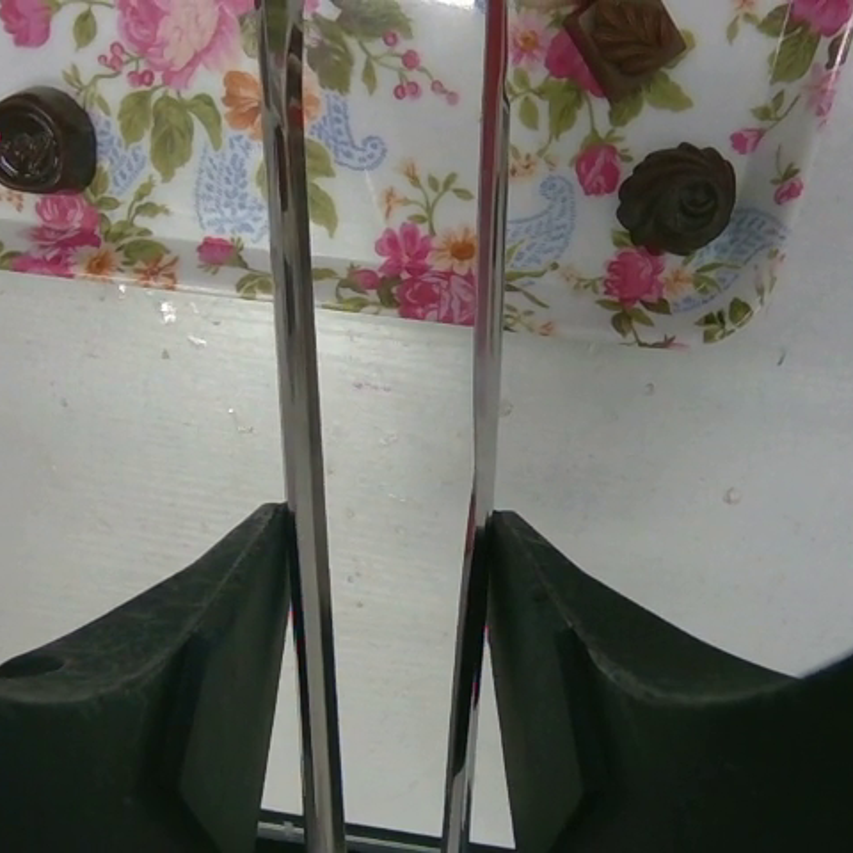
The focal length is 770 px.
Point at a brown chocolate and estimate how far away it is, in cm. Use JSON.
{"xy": [676, 196], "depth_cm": 19.8}
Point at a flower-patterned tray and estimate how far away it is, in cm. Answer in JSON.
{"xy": [153, 57], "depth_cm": 20.0}
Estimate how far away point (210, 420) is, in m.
0.247
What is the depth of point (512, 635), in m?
0.094
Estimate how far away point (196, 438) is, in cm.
25.0
